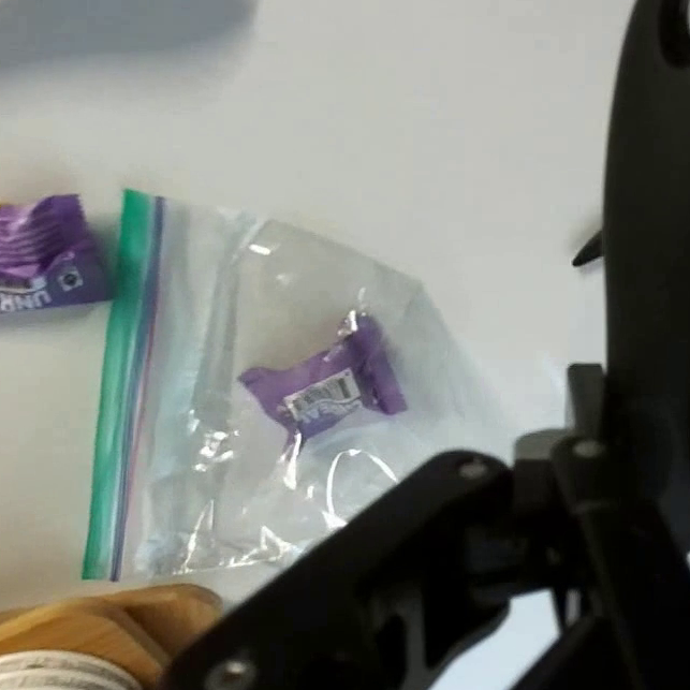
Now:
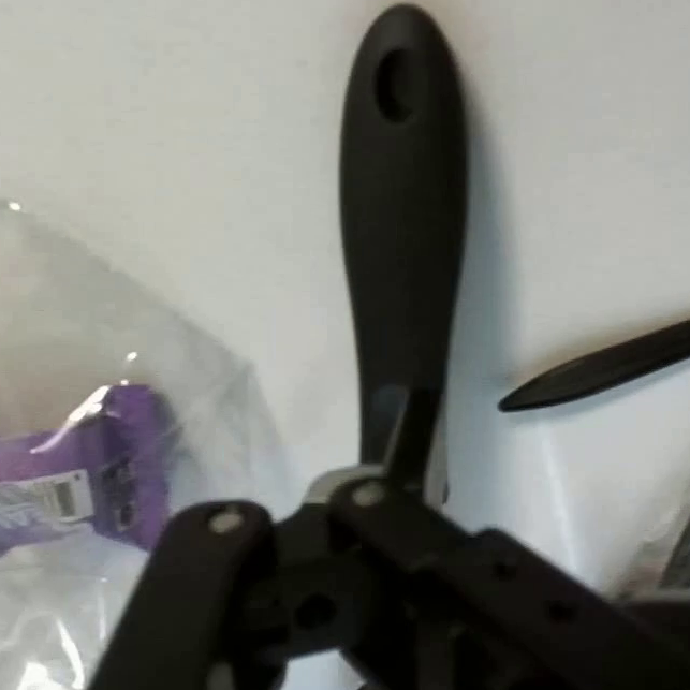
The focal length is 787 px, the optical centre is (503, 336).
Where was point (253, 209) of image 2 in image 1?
[408, 183]
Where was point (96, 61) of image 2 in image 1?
[312, 123]
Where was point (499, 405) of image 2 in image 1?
[573, 262]
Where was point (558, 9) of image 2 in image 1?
[553, 17]
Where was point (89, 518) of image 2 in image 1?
[358, 398]
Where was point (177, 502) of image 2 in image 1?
[397, 382]
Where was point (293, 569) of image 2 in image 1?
on the gripper
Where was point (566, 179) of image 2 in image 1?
[580, 112]
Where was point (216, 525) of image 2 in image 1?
on the gripper
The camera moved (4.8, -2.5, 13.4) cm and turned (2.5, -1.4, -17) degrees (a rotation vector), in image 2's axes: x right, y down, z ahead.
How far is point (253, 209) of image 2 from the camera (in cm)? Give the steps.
In image 1: (408, 183)
Lens distortion: small
With the camera's turn undone = (408, 183) rotated by (-2.5, 1.4, 17) degrees = (471, 200)
Shift in x = 471 - 253 = 218 px
Pixels from centre = 471 - 503 = -32 px
Depth = (focal length * move right - pixels from centre * move ahead) / shift = (787 * 4.8 - (-32) * 13.4) / 218 = (3777.6 - (-428.8)) / 218 = 4206.4 / 218 = 19.3 cm
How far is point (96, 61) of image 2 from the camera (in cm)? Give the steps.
In image 1: (312, 123)
Lens distortion: small
With the camera's turn undone = (312, 123) rotated by (-2.5, 1.4, 17) degrees = (398, 117)
Shift in x = 398 - 96 = 302 px
Pixels from centre = 398 - 503 = -105 px
Depth = (focal length * move right - pixels from centre * move ahead) / shift = (787 * 4.8 - (-105) * 13.4) / 302 = (3777.6 - (-1407)) / 302 = 5184.6 / 302 = 17.2 cm
